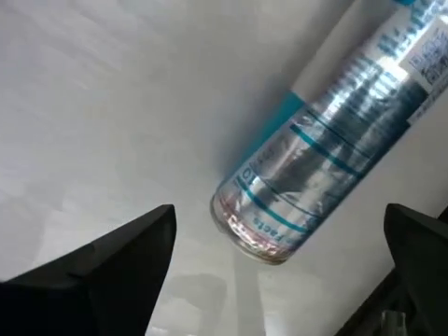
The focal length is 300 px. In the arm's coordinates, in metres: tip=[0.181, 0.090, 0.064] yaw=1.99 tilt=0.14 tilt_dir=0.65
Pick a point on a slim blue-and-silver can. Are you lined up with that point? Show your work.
Slim blue-and-silver can: at (350, 130)
Going straight down, the gripper lands at: (277, 183)
Error right in the picture ≈ 0.028 m
Error up in the picture ≈ 0.024 m
Picture right, in the arm's axes = (cos(yaw), sin(yaw)) = (cos(1.99), sin(1.99)) = (-0.407, 0.913)
Picture up, in the arm's axes = (-sin(yaw), cos(yaw)) = (-0.913, -0.407)
Move = error right × picture right + error up × picture up = 0.028 × (-0.407, 0.913) + 0.024 × (-0.913, -0.407) = (-0.033, 0.016) m
Goal = tip + move = (0.181, 0.090) + (-0.033, 0.016) = (0.148, 0.106) m
Length of the move = √((-0.033)² + 0.016²) = 0.037 m
Lined up (within 0.02 m)? 0.037 ≥ 0.02, so no
